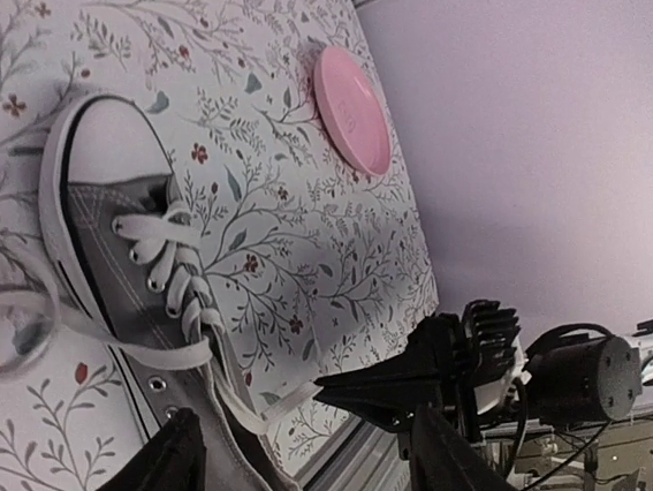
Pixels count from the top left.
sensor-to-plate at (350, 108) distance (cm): 55
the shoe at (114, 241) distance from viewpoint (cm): 16
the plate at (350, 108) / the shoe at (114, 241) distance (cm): 45
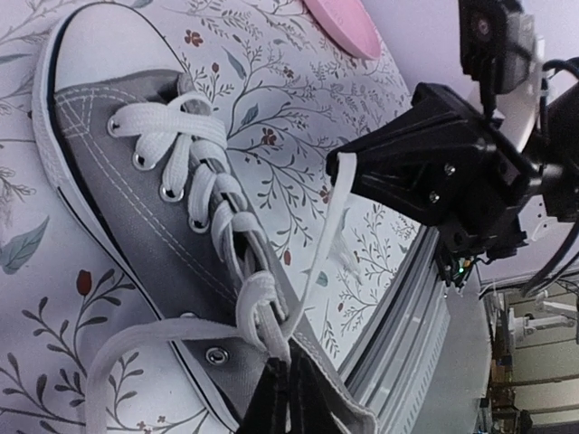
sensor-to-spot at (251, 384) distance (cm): 11
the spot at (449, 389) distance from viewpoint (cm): 40
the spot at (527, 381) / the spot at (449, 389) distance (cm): 448
